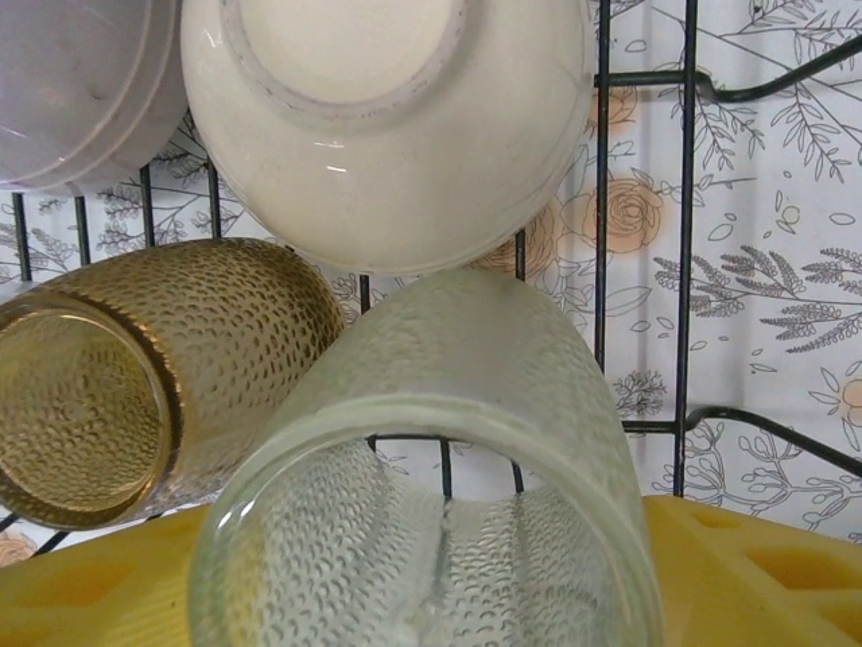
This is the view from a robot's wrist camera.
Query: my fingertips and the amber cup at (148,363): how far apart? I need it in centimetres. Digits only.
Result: 6.2
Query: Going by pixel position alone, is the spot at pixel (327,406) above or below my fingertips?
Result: above
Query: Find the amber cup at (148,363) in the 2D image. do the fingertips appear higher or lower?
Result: lower
